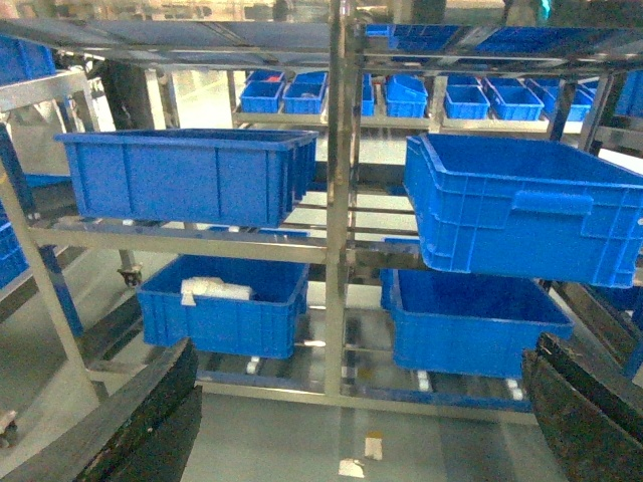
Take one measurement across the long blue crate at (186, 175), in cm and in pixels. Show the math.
Physical size ≈ 55.1 cm
Opposite edges: (70, 173), (310, 179)
Size in pixels = √((310 − 70)² + (179 − 173)²) = 240 px
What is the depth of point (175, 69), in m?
1.270
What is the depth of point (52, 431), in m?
1.193
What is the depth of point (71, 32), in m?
0.751
